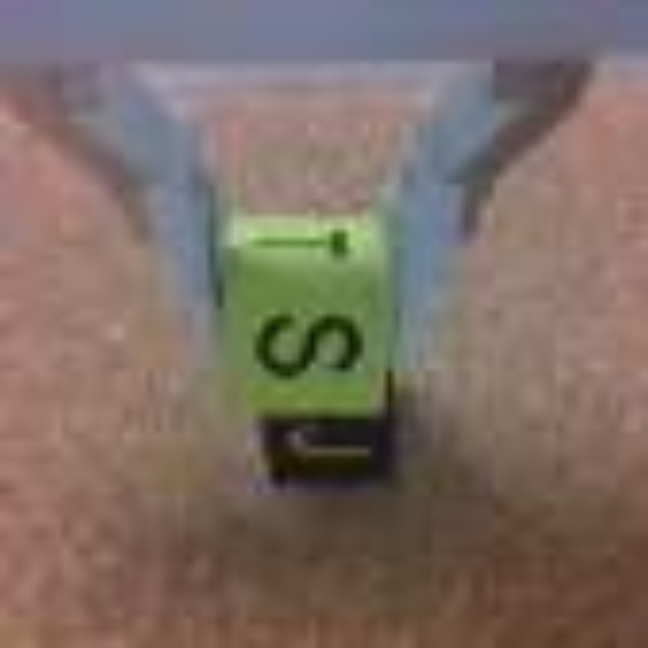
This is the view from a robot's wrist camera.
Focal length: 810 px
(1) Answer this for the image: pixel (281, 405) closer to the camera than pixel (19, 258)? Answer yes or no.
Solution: yes
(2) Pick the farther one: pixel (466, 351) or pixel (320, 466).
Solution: pixel (466, 351)
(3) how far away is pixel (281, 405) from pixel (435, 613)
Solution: 66 millimeters
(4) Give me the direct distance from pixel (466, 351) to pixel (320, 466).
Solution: 69 millimeters
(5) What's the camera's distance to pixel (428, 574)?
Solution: 210 millimeters
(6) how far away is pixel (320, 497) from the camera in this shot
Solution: 228 millimeters
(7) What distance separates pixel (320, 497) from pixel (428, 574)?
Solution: 37 millimeters
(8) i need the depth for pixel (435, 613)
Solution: 203 millimeters
